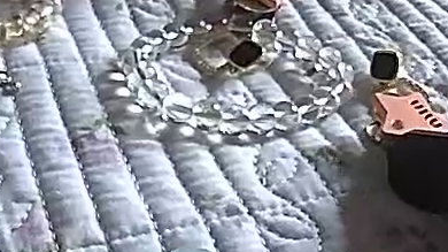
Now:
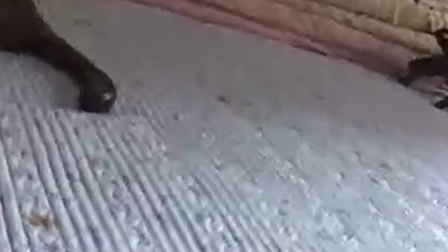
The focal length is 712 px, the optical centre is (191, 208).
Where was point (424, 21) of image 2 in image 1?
out of view
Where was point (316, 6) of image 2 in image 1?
out of view
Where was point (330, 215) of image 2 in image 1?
out of view
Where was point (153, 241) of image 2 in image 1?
out of view
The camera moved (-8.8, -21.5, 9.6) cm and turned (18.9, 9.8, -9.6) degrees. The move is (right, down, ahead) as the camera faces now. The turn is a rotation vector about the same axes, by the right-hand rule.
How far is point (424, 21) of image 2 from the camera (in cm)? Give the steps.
In image 1: out of view, so can't triangulate
Depth ≈ 134.1 cm
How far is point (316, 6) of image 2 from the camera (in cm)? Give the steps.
In image 1: out of view, so can't triangulate
Depth ≈ 125.1 cm
